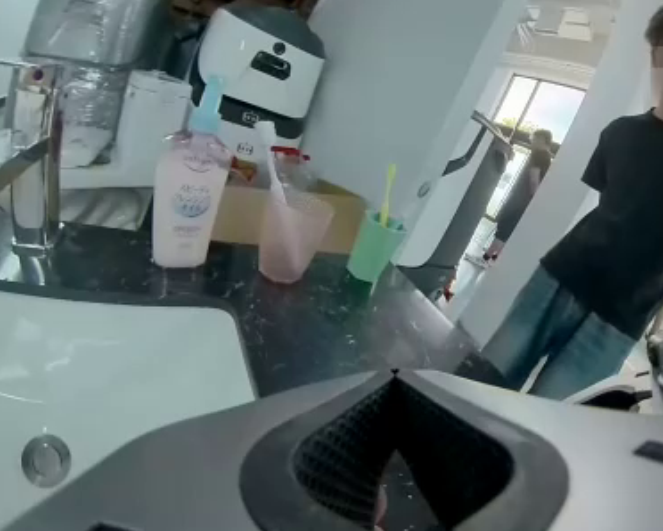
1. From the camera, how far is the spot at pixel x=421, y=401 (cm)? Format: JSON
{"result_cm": 8.2}
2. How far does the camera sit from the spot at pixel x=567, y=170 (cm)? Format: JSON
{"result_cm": 93.6}
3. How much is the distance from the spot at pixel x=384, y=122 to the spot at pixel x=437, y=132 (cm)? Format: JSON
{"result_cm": 25.5}
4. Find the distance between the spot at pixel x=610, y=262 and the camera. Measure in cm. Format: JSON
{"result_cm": 41.8}
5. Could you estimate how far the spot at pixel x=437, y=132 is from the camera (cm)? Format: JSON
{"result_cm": 65.2}
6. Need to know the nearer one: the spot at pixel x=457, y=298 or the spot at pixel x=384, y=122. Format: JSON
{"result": "spot at pixel x=384, y=122"}
